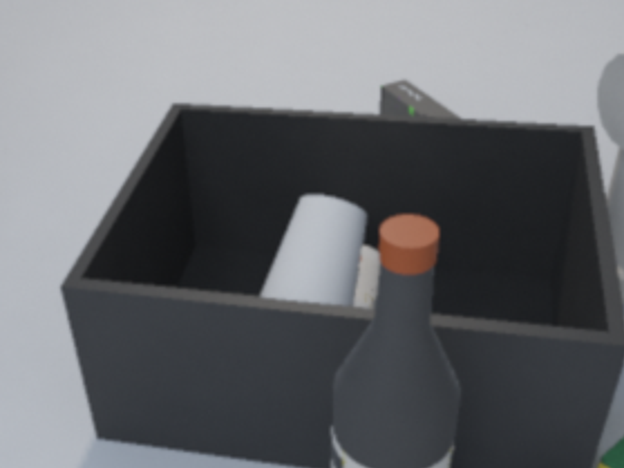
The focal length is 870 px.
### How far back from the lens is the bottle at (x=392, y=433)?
497 mm

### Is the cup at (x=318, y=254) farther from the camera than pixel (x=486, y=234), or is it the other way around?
pixel (x=486, y=234)

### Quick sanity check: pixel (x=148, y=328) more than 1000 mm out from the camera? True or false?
false

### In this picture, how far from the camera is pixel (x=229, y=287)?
902 mm

